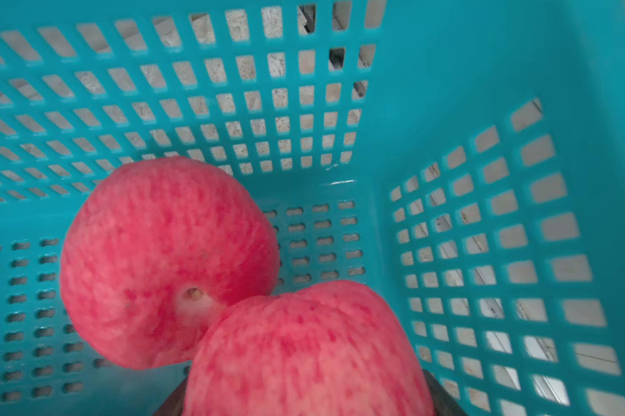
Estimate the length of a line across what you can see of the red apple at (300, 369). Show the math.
Actual span ~ 5.9 cm
Edge pixels: (191, 369), (421, 369)
Span in the image = 421 - 191 = 230 px
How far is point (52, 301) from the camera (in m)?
0.152
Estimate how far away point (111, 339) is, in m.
0.090
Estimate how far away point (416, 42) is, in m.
0.094
